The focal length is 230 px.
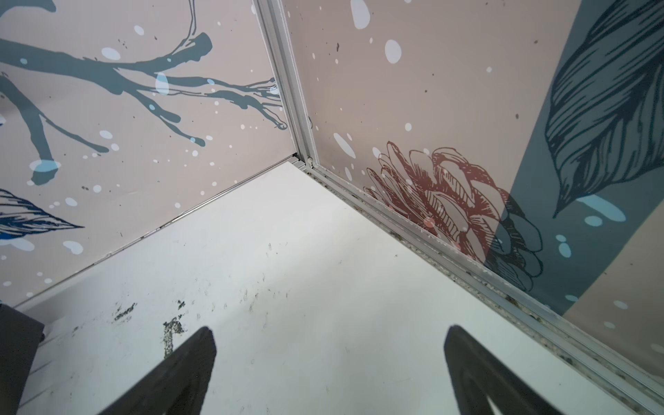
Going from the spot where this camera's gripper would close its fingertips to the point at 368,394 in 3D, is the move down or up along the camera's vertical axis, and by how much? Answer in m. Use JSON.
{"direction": "down", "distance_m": 0.104}

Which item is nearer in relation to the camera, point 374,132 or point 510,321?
point 510,321

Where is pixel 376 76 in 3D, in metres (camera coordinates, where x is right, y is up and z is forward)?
(0.059, 0.156, 0.304)

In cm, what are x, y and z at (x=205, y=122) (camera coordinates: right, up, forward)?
(-24.0, 14.6, 44.6)

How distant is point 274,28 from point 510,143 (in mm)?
416

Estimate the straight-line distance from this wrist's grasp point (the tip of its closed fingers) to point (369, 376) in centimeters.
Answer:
15.6

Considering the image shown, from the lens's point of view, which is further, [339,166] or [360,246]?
[339,166]

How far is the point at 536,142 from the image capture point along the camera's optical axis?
0.657 ft

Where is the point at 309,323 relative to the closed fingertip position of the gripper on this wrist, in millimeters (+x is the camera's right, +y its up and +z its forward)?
(-23, -70, 159)

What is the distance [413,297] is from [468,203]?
0.424ft

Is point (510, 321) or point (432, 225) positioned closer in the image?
point (510, 321)

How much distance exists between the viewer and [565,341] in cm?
22.1

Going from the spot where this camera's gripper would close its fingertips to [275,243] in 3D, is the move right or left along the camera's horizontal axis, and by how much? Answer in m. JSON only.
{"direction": "left", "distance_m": 0.082}

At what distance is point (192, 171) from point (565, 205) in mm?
554

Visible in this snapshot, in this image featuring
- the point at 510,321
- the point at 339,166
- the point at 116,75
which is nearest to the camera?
the point at 510,321

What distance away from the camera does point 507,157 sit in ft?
0.741

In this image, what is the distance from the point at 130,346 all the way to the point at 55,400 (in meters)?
0.072

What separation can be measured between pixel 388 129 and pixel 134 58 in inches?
15.70

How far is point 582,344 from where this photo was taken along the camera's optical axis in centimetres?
23.6

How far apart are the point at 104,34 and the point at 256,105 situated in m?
0.228

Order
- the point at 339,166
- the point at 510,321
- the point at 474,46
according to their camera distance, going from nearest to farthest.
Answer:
1. the point at 474,46
2. the point at 510,321
3. the point at 339,166

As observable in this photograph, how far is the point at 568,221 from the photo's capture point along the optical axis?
0.210 meters

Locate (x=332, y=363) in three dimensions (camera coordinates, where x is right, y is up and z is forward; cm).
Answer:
(0.2, -14.3, 22.3)

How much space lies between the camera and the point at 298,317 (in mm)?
260

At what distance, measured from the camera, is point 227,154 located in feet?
1.615

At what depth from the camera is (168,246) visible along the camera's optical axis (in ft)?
1.282

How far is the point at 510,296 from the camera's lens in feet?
0.926
